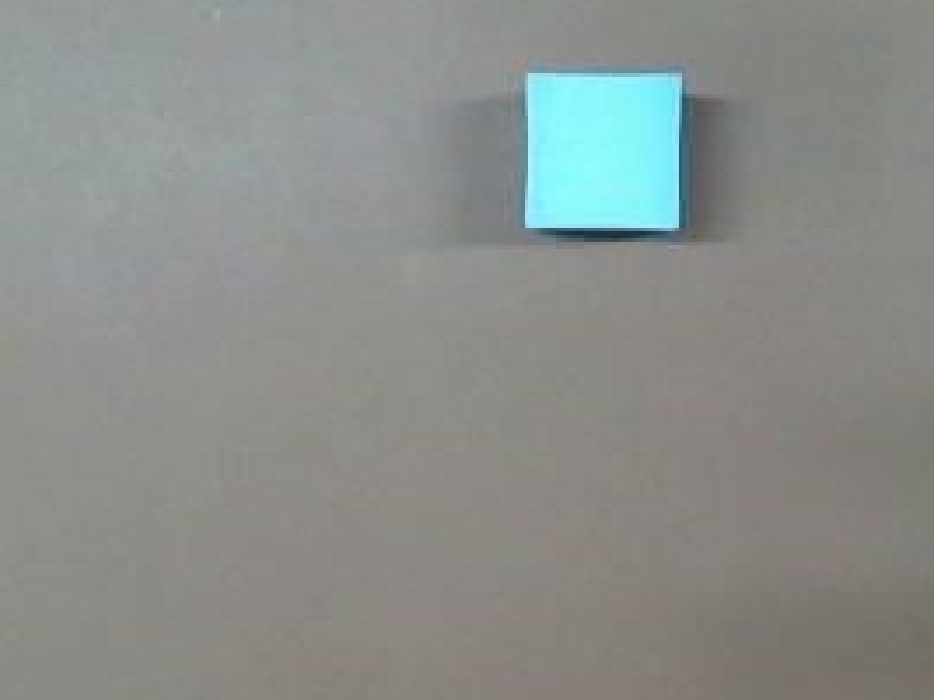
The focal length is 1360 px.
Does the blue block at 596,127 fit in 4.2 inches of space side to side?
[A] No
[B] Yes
[B] Yes
